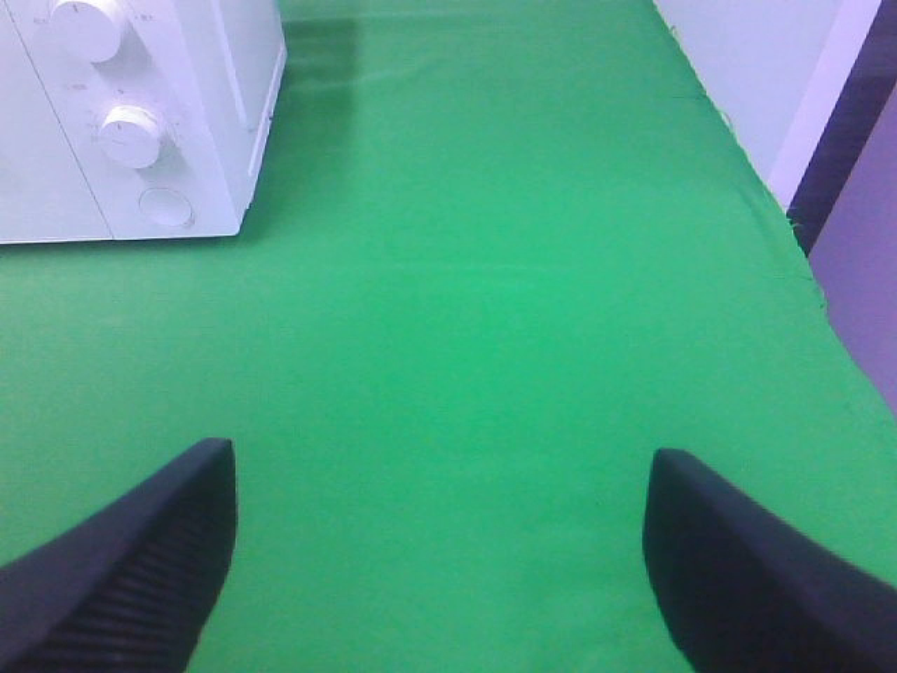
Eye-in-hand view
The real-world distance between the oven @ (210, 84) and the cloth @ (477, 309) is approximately 9.1 inches.
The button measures 1.4 inches across.
